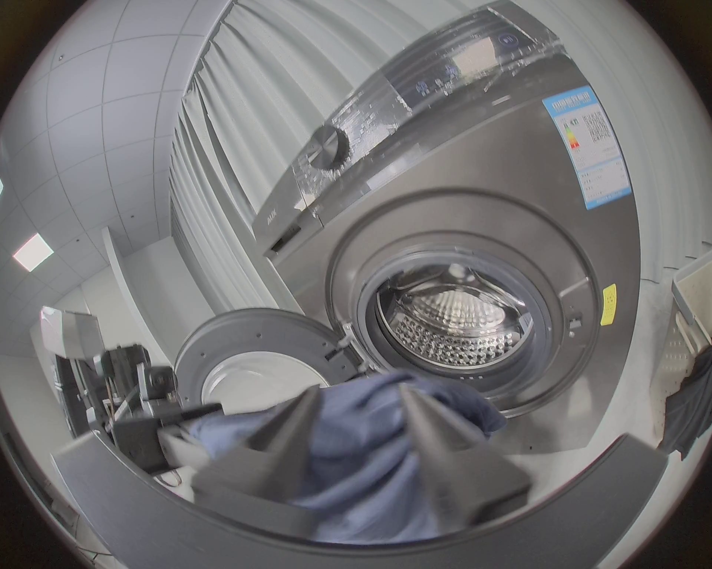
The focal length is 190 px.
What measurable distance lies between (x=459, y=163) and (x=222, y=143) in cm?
161.7

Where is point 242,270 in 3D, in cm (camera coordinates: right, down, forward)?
(-88.9, -10.7, 136.4)

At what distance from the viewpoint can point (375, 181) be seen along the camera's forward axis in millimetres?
212

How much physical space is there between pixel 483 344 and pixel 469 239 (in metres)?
0.430

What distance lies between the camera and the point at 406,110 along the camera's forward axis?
0.485ft

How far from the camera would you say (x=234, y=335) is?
12.65 inches

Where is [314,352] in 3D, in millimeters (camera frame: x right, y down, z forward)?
(-83, 136, 364)

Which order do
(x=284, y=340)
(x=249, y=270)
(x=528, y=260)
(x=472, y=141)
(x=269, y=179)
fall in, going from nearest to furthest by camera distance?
(x=472, y=141) < (x=528, y=260) < (x=284, y=340) < (x=269, y=179) < (x=249, y=270)

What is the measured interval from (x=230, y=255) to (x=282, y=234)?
1354mm

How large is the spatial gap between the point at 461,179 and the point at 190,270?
4.150 meters

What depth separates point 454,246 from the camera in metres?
0.210

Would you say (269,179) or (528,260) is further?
(269,179)

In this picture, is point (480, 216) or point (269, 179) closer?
point (480, 216)

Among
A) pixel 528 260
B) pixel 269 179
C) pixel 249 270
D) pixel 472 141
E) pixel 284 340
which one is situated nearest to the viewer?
pixel 472 141

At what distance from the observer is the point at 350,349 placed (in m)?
0.404

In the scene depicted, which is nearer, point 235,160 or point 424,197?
point 424,197

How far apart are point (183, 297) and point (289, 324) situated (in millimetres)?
3922

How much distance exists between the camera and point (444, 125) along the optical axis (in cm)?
14.3

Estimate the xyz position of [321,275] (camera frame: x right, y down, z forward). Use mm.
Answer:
(-65, -17, 352)

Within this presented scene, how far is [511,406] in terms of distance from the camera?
258 millimetres

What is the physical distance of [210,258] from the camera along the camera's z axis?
1658 mm

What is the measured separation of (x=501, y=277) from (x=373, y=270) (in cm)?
17.4

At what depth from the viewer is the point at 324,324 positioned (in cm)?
43.0
